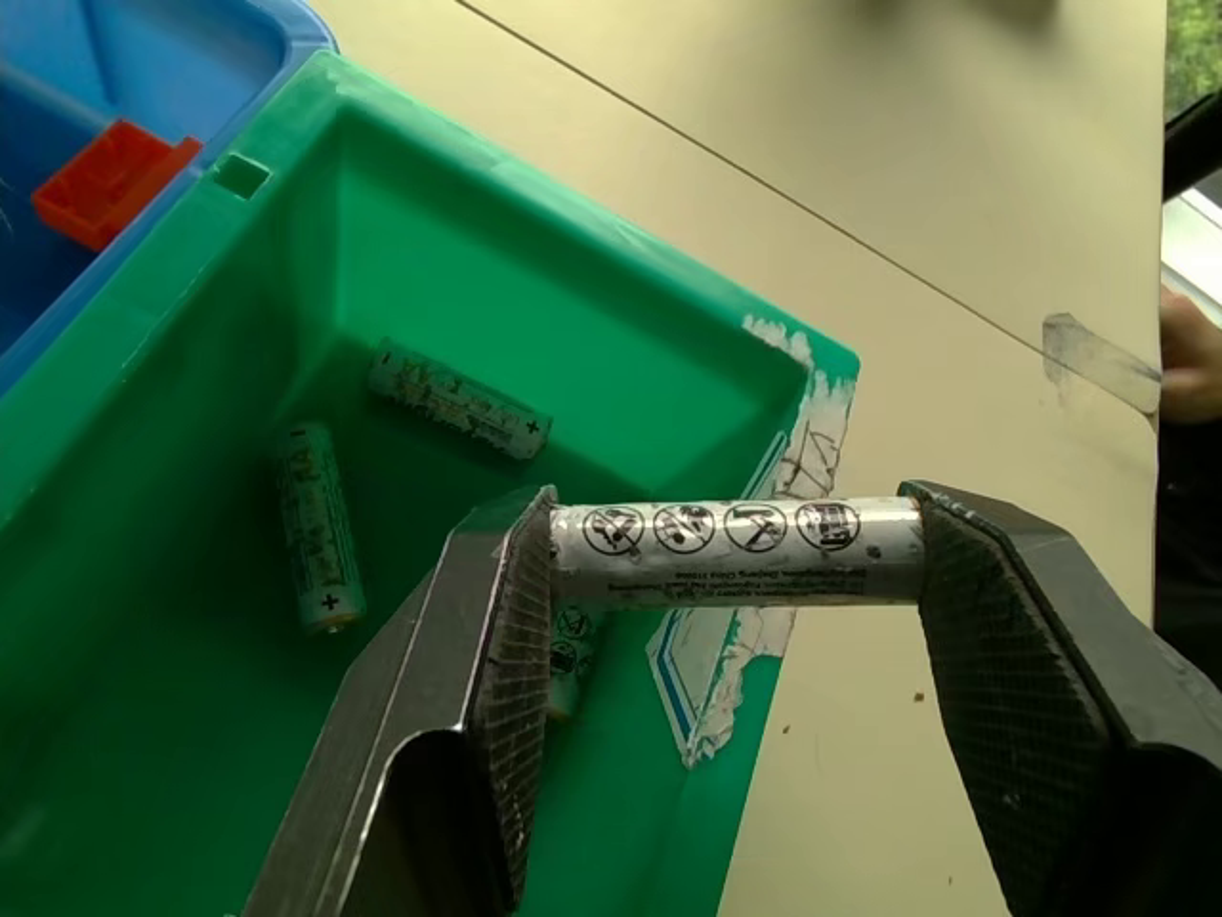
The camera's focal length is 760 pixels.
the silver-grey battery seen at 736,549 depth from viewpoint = 9.5 centimetres.
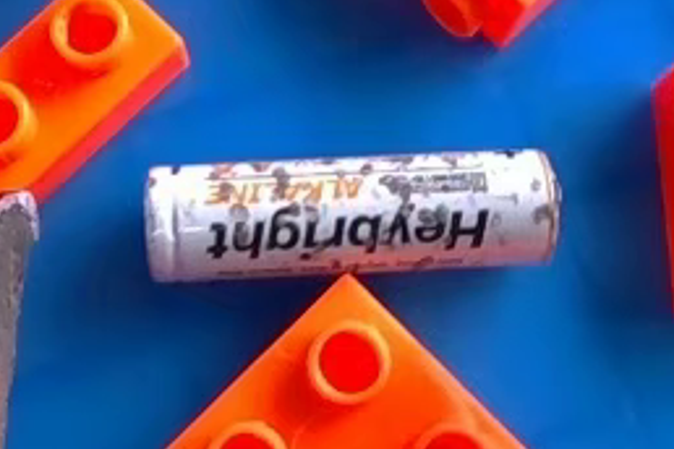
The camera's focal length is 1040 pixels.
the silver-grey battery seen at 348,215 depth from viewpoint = 12.0 centimetres.
